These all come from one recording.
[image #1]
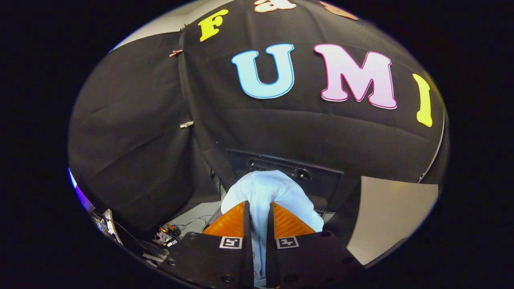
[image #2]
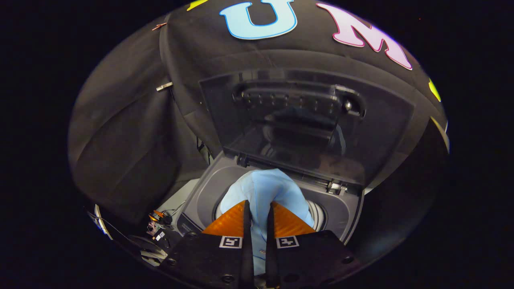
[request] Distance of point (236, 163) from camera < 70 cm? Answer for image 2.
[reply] Yes.
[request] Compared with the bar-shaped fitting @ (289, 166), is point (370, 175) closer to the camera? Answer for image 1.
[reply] No.
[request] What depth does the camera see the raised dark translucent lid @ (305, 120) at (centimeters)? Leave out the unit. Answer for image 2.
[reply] 18.0
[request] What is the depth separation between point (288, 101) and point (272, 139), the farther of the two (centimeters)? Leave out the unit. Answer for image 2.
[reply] 7.7
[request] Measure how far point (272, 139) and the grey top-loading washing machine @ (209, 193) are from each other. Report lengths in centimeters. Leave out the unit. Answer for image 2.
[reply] 22.3
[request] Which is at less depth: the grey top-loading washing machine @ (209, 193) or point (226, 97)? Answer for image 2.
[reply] point (226, 97)
